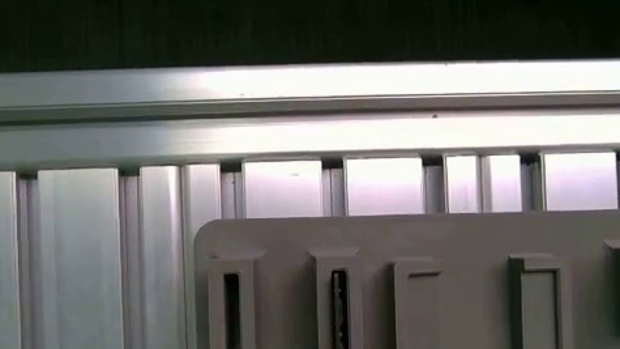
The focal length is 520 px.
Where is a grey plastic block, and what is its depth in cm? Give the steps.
Location: (539, 277)
Opposite edges: (512, 337), (572, 335)
Span in pixels = sqrt((572 - 512)^2 + (337 - 335)^2) = 60 px
True span: about 2.1 cm
Depth = focal length * true span / span in pixels = 520 * 2.1 / 60 = 18.2 cm
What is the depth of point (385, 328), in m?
0.196
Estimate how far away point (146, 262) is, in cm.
20.1
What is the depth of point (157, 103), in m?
0.200
